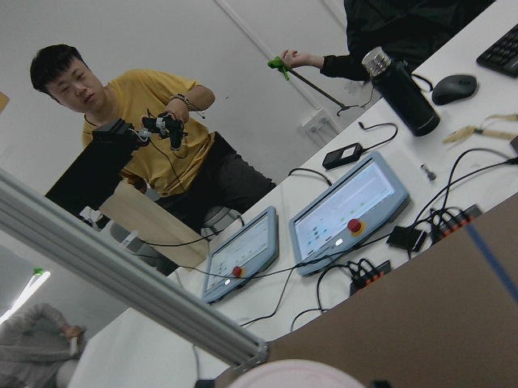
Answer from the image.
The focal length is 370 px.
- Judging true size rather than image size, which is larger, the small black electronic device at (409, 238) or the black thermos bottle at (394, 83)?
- The black thermos bottle
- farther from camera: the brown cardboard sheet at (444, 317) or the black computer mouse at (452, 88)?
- The black computer mouse
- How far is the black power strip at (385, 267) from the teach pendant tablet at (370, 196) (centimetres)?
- 19.6 cm
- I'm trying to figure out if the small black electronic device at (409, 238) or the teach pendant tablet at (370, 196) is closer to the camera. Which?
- The small black electronic device
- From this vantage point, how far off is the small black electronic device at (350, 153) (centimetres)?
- 102.7 cm
